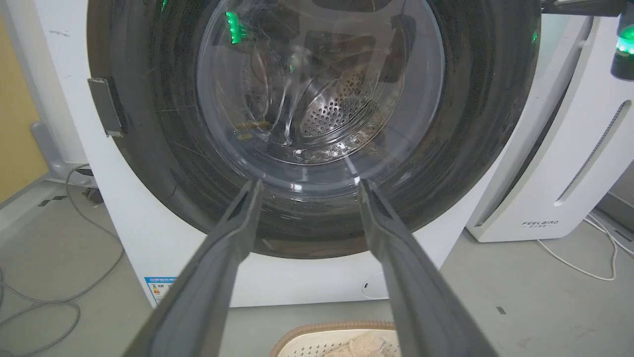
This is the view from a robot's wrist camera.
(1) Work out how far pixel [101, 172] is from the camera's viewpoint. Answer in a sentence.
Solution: The distance from the camera to pixel [101, 172] is 32.3 centimeters.
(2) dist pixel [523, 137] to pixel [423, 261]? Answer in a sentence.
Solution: The distance of pixel [523, 137] from pixel [423, 261] is about 78.9 centimeters.
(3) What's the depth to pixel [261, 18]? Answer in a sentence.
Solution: Pixel [261, 18] sits 27.8 centimeters from the camera.
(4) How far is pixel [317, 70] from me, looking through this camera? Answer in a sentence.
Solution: The z-distance from the camera to pixel [317, 70] is 33.0 centimeters.
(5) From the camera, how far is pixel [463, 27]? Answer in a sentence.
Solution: In camera coordinates, pixel [463, 27] has a depth of 26.7 centimeters.
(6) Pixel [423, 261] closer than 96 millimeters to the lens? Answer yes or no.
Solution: Yes
